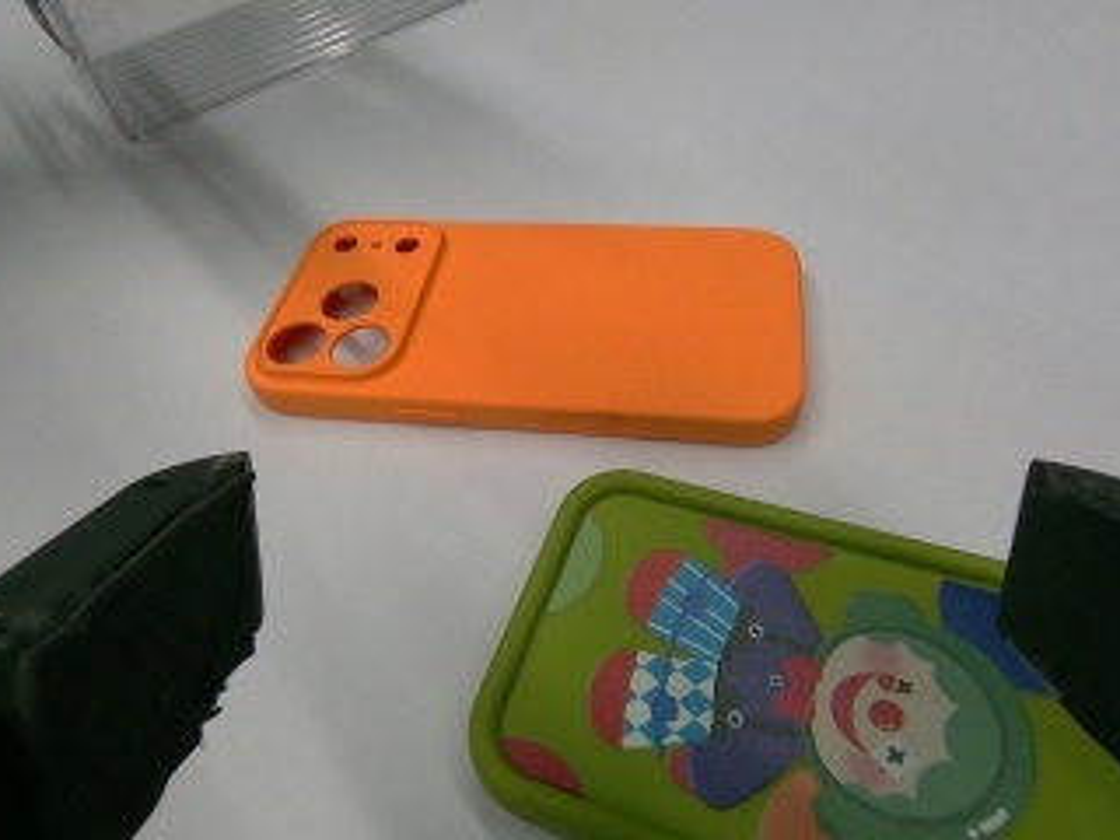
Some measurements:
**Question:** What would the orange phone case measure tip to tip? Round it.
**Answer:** 6 inches

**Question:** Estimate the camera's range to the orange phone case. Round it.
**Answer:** 8 inches

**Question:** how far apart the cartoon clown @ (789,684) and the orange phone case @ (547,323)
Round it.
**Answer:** 4 inches

